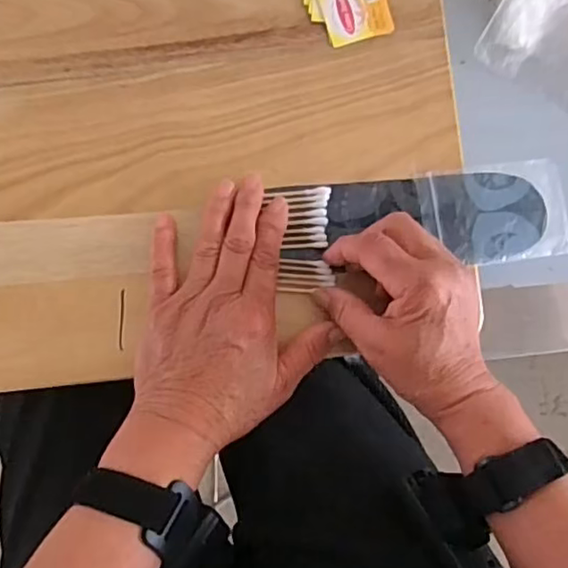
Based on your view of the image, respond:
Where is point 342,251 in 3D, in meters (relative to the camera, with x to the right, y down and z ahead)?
(0.036, -0.019, 0.369)

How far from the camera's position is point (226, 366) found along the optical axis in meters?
0.348

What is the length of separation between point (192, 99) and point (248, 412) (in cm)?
20.6

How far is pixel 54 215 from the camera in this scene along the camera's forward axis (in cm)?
39.3

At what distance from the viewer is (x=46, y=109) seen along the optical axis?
39.8 centimetres

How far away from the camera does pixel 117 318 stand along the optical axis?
15.20 inches

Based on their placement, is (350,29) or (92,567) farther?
(350,29)

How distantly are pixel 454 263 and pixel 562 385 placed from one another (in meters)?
0.678

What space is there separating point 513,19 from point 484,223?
0.556 ft

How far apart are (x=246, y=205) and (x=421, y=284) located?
0.122 metres

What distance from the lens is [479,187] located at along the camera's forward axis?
405 mm

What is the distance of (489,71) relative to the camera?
1.536 feet

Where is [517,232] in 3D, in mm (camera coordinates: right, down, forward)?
(155, -34, 404)

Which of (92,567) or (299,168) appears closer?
(92,567)

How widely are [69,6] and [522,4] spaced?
1.048 ft

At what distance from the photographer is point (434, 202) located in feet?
1.321

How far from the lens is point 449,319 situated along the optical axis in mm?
338

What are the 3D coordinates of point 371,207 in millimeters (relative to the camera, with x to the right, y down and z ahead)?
(58, -50, 404)

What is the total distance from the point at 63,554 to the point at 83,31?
1.042 feet

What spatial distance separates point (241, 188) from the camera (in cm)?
38.4
